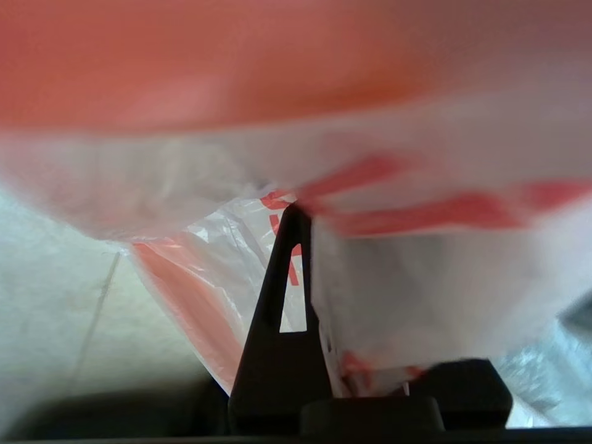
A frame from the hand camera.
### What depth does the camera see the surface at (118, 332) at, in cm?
About 47.0 cm.

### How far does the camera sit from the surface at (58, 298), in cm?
About 41.9 cm.

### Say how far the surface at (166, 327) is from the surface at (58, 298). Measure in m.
About 0.120 m.

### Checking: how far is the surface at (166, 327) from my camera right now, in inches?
About 18.9 in.

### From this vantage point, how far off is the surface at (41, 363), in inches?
About 18.9 in.

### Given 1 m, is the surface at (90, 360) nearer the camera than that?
Yes.

